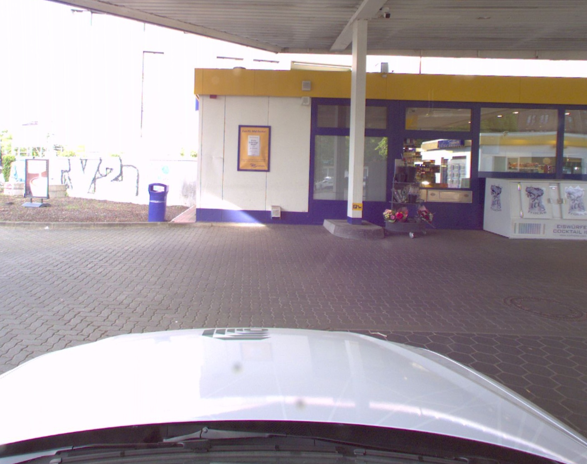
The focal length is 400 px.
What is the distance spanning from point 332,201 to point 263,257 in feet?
11.3

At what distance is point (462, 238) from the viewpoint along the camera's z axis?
29.2 feet

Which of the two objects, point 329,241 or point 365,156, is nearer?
point 329,241

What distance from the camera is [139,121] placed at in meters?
36.5

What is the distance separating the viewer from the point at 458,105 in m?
9.61

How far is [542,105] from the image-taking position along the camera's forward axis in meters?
9.87

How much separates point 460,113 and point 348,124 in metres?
3.59

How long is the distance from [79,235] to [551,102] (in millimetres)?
10778

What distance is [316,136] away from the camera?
30.8 ft

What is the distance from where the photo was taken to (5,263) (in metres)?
5.78

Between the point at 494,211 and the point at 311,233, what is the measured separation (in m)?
4.11

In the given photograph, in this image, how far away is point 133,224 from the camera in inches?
356

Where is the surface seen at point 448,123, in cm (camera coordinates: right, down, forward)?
(480, -343, 1334)

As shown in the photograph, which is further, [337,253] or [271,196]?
[271,196]

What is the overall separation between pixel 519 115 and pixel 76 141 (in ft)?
117

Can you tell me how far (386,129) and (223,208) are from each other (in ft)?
13.6

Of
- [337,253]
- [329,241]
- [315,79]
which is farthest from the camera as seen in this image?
[315,79]

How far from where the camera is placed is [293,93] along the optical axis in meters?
8.98

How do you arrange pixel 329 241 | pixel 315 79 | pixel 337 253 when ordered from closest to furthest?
pixel 337 253
pixel 329 241
pixel 315 79

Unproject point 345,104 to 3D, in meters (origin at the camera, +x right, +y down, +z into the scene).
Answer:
(1.15, -2.89, 9.30)

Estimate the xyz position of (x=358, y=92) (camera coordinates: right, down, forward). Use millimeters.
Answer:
(1310, -2866, 8377)

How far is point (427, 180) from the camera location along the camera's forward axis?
476 inches

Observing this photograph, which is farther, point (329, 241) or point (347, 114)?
point (347, 114)
